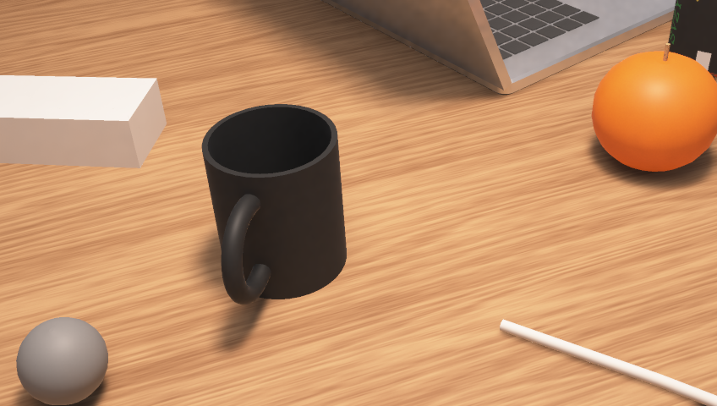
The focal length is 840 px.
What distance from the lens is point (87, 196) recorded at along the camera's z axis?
1.721ft

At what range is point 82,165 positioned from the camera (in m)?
0.552

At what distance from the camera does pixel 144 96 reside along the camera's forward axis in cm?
55.0

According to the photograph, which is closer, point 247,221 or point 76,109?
point 247,221

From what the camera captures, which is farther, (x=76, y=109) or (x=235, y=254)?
(x=76, y=109)

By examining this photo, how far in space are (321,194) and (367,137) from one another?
0.156m

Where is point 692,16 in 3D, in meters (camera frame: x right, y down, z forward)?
(0.232, -0.129, 0.584)

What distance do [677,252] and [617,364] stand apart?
3.86 inches

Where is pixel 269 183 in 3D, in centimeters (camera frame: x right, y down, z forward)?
(-4.2, -0.9, 39.6)

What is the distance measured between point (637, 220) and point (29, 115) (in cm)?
37.9

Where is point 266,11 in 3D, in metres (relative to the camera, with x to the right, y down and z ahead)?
(-0.080, -0.167, 0.735)

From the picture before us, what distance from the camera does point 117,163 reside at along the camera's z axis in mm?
547

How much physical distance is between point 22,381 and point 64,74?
1.139 ft

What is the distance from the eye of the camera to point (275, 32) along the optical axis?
27.55 inches

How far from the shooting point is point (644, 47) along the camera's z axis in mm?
645

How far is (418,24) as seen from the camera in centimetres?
61.7

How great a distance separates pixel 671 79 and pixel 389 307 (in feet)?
0.677

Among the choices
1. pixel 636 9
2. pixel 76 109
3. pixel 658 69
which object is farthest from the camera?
pixel 636 9

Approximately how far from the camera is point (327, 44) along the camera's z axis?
0.677 metres

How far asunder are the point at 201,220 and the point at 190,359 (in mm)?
111

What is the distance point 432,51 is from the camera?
637mm

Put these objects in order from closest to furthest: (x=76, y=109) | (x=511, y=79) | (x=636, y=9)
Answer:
(x=76, y=109) → (x=511, y=79) → (x=636, y=9)
